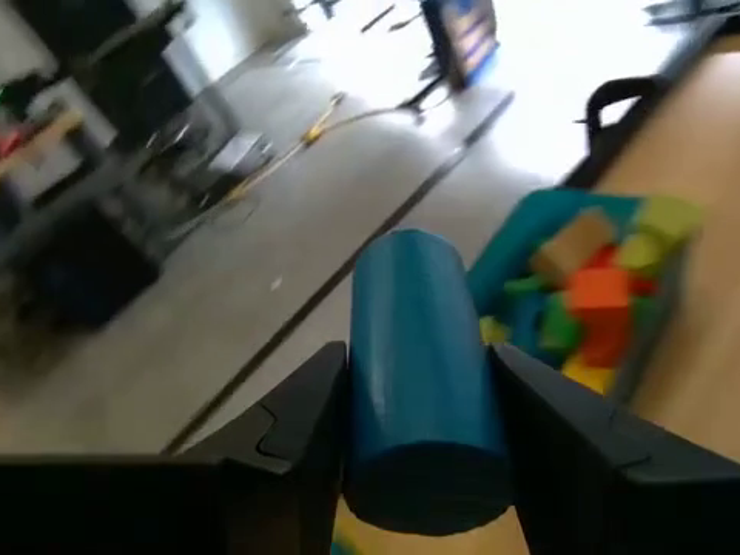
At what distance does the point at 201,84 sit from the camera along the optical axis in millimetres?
3132

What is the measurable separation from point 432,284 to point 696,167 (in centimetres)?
45.2

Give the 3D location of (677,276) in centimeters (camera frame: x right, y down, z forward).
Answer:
(20.5, 0.0, 33.4)

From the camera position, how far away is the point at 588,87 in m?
2.310

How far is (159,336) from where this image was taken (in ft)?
7.463

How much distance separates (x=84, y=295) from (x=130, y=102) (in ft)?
3.611

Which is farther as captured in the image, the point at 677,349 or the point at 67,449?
the point at 67,449

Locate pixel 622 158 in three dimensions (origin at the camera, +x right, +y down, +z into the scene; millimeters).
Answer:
(249, -118, 496)

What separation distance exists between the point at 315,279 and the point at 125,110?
1611mm

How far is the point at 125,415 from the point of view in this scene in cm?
196.7

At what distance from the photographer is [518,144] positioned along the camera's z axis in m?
2.212

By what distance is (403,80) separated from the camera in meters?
3.212

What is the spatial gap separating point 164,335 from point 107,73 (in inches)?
58.76

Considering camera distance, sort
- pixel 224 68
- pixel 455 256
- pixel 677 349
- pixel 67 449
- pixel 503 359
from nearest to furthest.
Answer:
pixel 503 359
pixel 455 256
pixel 677 349
pixel 67 449
pixel 224 68

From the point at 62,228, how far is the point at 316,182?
1.292 m

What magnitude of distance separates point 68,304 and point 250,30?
317.0cm

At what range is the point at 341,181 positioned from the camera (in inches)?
103.21

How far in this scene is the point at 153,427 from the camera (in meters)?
1.844

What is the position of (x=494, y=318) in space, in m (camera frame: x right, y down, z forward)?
(0.095, 0.031, 0.384)

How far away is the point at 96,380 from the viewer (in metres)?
2.237

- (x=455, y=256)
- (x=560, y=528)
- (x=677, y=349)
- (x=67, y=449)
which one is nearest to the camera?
(x=560, y=528)

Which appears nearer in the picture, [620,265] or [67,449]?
[620,265]

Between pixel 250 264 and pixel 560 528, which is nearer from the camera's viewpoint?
pixel 560 528
